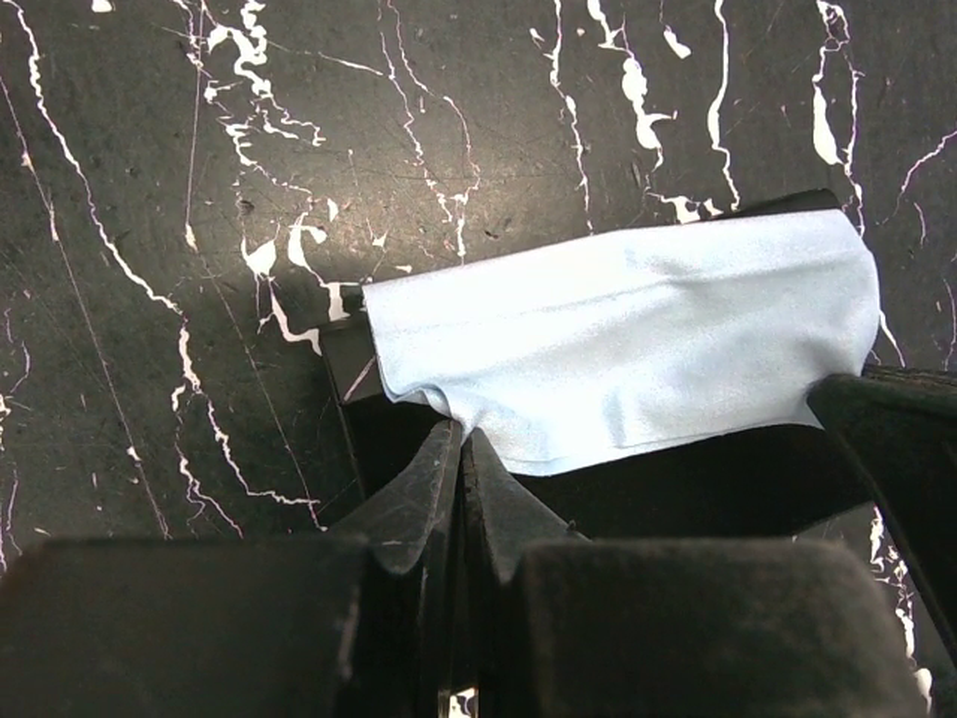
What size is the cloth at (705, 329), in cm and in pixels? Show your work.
Actual span ≈ 12.9 cm
Opposite edges: (386, 390), (878, 296)
Span in pixels = √((878 − 386)² + (390 − 296)²) = 501 px
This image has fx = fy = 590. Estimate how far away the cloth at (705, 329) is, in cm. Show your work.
Depth = focal length × actual span / span in pixels = 590 × 12.9 / 501 = 15.2 cm
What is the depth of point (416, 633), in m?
0.05
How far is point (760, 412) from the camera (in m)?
0.16
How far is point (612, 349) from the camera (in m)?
0.15
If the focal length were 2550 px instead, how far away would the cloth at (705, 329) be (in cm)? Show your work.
Depth = focal length × actual span / span in pixels = 2550 × 12.9 / 501 = 65.7 cm
